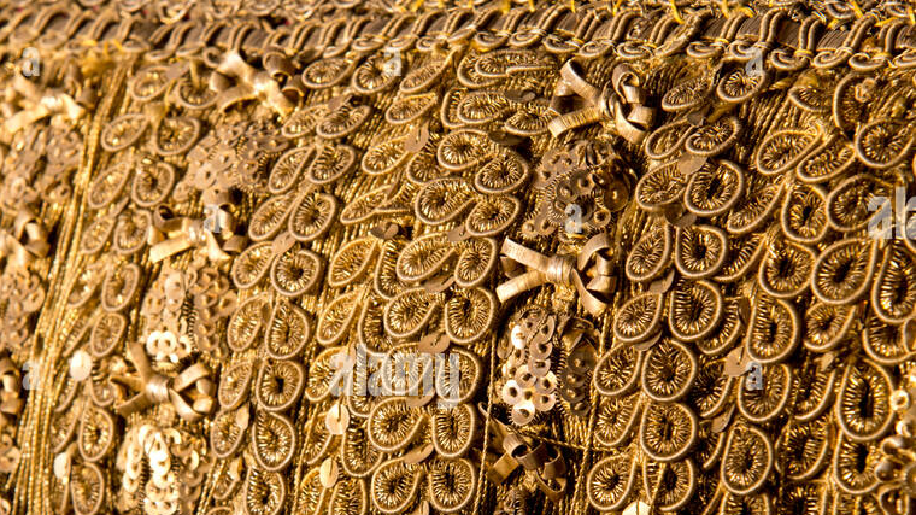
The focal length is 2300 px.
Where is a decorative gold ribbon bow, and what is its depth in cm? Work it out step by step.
Location: (563, 273)
Endpoints: (504, 268), (614, 276)
Apparent size = √((614 - 504)² + (276 - 268)²) = 110 px
True size ≈ 2.9 cm
Distance from the camera = focal length × true size / apparent size = 2300 × 2.9 / 110 = 60.6 cm
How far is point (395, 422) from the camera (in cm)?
62.7
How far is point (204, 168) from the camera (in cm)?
68.4
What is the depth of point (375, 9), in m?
0.69
